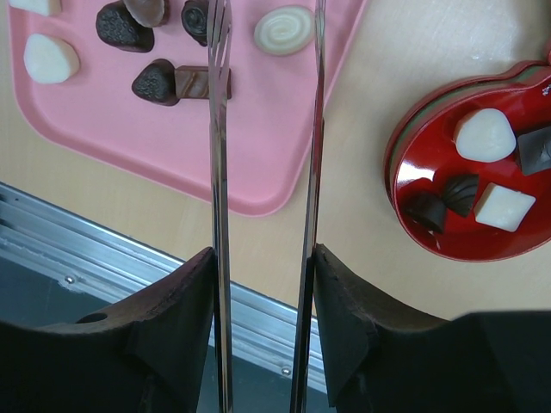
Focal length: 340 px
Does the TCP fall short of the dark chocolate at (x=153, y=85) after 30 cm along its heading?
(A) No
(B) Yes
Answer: A
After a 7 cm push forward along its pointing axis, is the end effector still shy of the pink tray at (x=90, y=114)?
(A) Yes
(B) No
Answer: A
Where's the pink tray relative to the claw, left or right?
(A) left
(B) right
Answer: A
